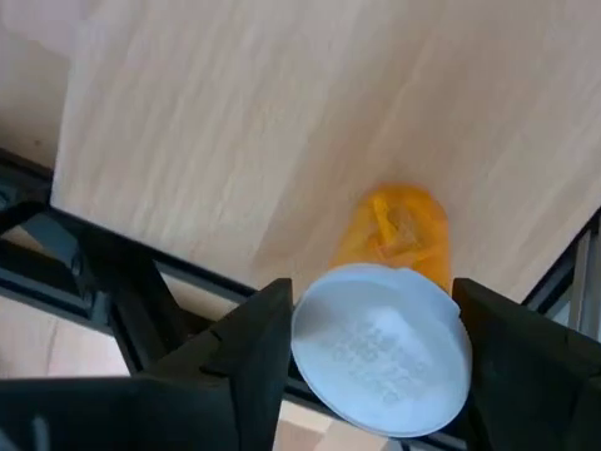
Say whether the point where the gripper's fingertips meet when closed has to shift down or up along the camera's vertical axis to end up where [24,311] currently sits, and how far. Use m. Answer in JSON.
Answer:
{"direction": "down", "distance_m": 0.032}

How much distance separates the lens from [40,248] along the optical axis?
232 millimetres

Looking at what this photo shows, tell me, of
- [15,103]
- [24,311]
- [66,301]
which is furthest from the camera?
[24,311]

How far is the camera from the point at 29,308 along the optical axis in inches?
10.13

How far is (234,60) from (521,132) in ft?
0.342

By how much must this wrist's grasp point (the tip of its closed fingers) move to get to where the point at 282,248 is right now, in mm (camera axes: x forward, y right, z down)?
(62, -26, -10)

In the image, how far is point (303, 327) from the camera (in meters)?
0.099

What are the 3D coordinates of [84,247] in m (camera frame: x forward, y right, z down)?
(0.180, -0.092, 0.009)

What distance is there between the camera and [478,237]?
15.7 centimetres

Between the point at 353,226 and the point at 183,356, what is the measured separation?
0.091 meters

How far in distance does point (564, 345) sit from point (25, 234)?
256 millimetres

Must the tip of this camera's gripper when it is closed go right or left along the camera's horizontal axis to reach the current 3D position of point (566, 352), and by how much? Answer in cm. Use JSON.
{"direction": "right", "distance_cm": 2.5}

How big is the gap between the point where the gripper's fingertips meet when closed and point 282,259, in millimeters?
70

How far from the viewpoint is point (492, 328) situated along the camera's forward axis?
0.251 ft

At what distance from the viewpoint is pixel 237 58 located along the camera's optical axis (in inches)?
5.57

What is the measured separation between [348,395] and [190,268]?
0.107 m

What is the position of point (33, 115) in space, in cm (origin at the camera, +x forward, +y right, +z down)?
(20.8, -13.0, -5.4)

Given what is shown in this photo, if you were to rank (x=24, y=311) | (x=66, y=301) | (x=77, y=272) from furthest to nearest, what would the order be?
(x=24, y=311) > (x=66, y=301) > (x=77, y=272)

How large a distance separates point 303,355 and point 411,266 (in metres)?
0.042

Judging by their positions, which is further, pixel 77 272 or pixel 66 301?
pixel 66 301

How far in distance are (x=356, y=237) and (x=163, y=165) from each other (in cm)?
8.1

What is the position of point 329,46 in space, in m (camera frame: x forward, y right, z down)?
(0.136, 0.010, -0.060)

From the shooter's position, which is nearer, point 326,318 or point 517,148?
point 326,318

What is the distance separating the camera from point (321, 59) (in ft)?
0.453

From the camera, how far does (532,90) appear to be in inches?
5.23

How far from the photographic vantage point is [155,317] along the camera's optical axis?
0.164 metres
